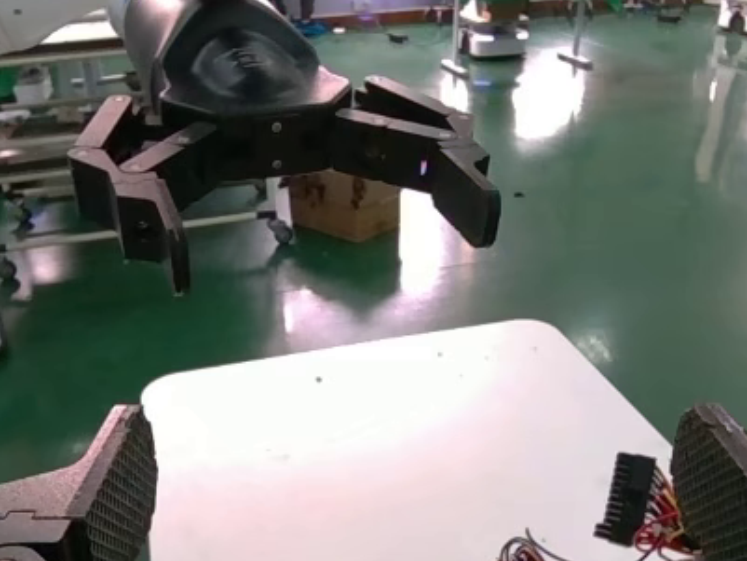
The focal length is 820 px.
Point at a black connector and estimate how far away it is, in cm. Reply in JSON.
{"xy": [632, 468], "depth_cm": 43.2}
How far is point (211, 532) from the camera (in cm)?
76.0
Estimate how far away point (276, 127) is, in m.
0.321
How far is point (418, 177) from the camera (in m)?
0.318
